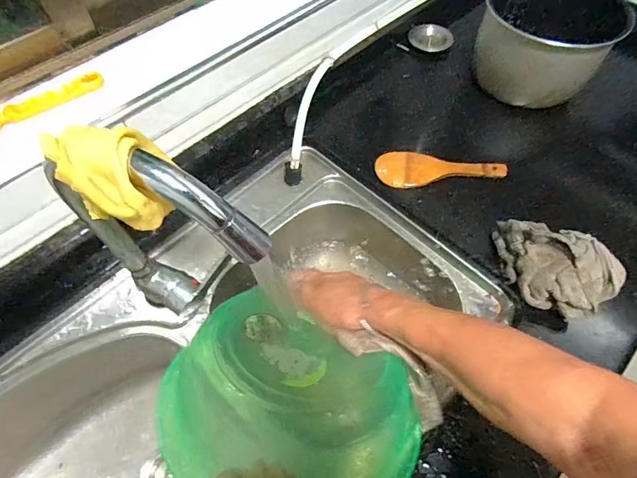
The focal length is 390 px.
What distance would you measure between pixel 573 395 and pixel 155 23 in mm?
633

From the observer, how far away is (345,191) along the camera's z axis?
2.091 ft

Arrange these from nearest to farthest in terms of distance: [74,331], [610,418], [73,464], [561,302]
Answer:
[610,418] < [561,302] < [74,331] < [73,464]

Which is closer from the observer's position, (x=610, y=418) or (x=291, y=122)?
(x=610, y=418)

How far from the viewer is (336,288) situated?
17.14 inches

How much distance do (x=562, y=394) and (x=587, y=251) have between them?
276mm

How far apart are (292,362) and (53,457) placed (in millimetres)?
492

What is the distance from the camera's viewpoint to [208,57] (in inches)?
20.64

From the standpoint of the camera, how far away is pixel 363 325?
0.413m

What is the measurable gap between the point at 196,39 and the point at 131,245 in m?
0.299

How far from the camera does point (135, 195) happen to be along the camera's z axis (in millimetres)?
259

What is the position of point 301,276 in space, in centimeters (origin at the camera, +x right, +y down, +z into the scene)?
(-2.1, 4.6, 48.9)

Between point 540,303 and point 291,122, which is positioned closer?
point 540,303

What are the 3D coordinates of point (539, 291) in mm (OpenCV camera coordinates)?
(266, 63, 475)

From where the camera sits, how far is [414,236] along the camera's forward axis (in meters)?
0.596

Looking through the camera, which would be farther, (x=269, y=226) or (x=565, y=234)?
(x=269, y=226)

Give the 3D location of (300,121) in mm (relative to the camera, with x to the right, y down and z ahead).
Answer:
(-29, -188, 630)

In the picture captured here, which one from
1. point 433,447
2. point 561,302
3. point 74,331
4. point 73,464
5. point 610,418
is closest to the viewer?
point 610,418

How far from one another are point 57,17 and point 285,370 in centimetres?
50.4

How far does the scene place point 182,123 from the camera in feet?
1.740

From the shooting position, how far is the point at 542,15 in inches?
25.71

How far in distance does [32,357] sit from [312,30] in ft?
2.038

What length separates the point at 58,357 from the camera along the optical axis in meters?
0.541
